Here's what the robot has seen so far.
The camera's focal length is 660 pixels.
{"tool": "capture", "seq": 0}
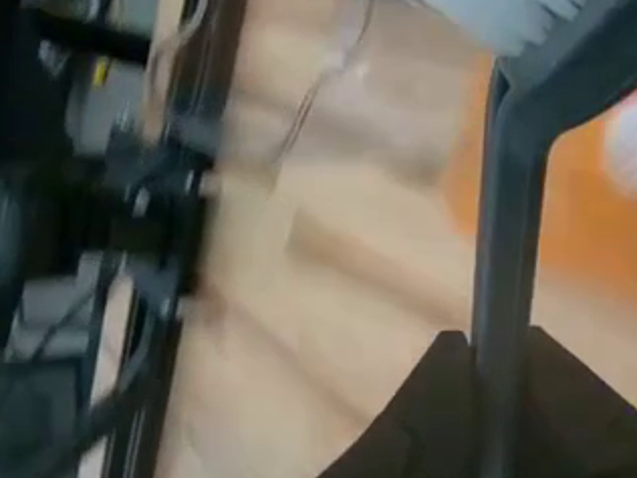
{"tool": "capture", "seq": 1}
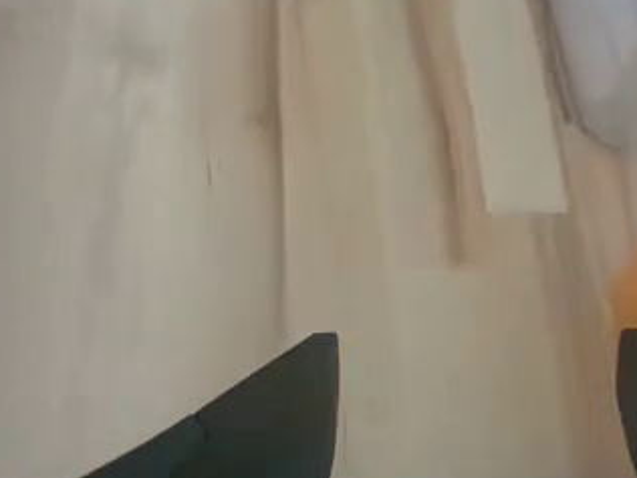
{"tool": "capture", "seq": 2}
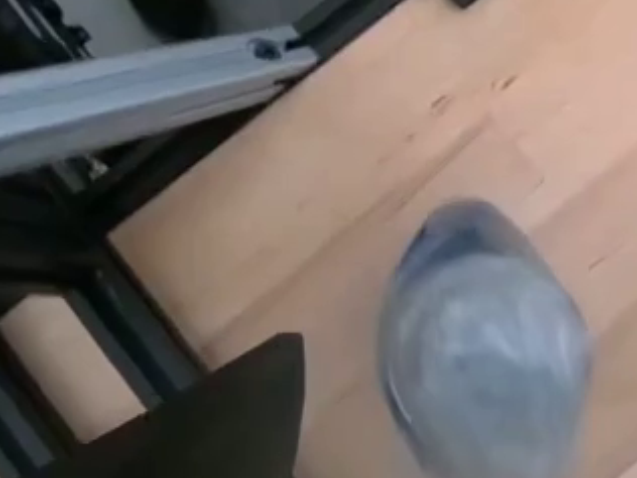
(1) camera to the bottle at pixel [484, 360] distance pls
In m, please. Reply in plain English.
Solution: Approximately 0.181 m.
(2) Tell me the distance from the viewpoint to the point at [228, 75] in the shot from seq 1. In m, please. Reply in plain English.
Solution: 0.319 m from the camera.
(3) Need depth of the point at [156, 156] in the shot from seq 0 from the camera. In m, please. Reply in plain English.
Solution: Maybe 0.596 m.
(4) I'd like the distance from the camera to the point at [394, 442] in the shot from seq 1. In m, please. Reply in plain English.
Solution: Looks like 0.255 m.
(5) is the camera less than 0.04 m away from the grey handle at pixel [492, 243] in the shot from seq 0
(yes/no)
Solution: No
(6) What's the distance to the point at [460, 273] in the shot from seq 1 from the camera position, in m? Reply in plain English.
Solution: Estimated at 0.286 m.
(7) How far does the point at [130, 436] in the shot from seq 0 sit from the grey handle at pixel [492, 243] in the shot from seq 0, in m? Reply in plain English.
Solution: approx 0.606 m
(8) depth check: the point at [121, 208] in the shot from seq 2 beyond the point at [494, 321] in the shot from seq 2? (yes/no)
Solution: Yes
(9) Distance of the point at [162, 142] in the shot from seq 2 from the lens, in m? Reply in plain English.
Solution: Roughly 0.268 m from the viewpoint.
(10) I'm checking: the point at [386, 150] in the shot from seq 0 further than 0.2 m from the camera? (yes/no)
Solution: Yes
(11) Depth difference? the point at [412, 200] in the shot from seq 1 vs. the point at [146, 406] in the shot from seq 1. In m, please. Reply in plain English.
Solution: Roughly 0.043 m farther from the camera.
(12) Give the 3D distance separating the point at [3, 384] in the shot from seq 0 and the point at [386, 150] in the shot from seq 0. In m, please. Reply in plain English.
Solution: They're about 1.582 m apart.
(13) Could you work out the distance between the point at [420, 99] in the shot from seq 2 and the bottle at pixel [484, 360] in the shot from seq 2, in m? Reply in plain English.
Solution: Roughly 0.119 m in a straight line.
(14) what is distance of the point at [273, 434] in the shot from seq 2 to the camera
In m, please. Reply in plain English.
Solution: Its depth is about 0.091 m.
